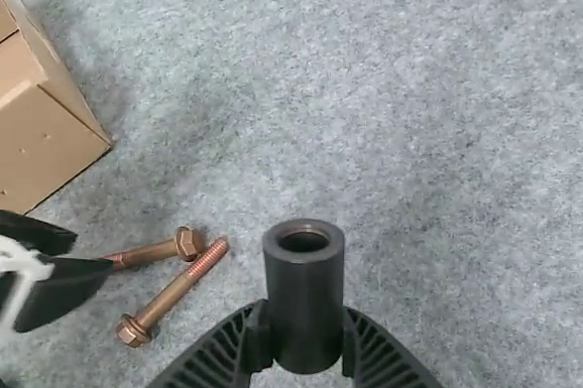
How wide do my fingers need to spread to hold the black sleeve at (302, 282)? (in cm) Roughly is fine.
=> Looks like 2 centimetres.
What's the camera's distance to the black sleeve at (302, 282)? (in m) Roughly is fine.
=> 0.11 metres.
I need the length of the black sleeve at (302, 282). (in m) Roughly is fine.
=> It measures roughly 0.04 metres.
